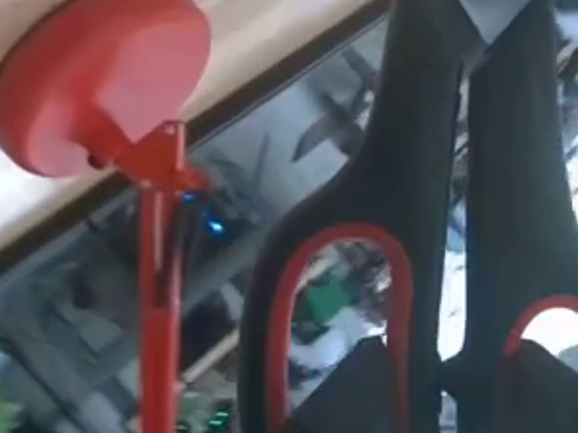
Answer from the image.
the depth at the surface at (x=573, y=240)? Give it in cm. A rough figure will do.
10

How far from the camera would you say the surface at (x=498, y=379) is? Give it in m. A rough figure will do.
0.09

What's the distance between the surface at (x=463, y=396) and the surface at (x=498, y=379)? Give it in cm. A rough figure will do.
1

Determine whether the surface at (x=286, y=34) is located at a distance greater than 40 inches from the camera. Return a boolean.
False

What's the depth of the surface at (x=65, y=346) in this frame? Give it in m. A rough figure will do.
2.89

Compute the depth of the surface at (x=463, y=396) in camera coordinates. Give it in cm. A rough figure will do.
9

